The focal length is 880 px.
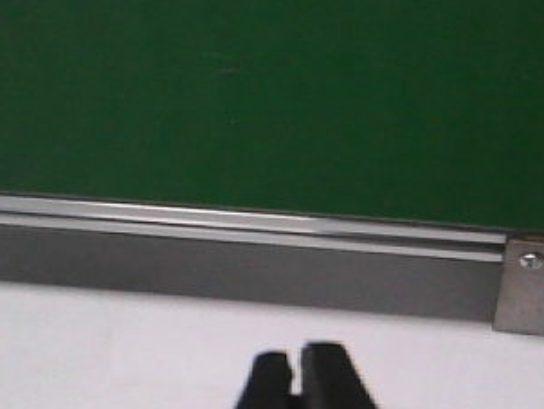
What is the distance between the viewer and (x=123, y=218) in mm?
312

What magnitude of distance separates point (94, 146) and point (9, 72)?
53 mm

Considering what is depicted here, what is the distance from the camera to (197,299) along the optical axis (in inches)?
14.17

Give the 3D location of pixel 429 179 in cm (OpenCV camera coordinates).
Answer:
(5.2, -0.8, 29.3)

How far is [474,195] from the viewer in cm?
28.8

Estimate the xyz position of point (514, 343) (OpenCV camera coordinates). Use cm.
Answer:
(9.1, 5.2, 33.3)

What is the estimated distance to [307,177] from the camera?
29.9 centimetres

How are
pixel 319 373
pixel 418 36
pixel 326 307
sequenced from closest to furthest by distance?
pixel 319 373
pixel 418 36
pixel 326 307

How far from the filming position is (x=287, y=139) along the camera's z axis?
1.013 ft

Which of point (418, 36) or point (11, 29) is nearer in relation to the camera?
point (418, 36)

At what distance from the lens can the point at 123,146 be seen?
31.6 cm

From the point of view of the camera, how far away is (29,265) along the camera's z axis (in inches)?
14.23

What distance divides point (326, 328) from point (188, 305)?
0.187 feet

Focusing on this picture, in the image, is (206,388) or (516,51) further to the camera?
(206,388)

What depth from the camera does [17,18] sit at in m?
0.357

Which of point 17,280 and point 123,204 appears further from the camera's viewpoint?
point 17,280

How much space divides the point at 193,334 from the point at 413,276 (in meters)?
0.090

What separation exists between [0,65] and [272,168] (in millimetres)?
120

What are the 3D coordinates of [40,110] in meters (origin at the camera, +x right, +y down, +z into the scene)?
(-0.086, -0.035, 0.331)

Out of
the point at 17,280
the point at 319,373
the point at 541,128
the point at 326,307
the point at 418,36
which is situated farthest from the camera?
the point at 17,280

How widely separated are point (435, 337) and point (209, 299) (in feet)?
0.296

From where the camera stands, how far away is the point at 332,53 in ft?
1.071

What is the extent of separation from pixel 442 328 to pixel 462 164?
0.075 m
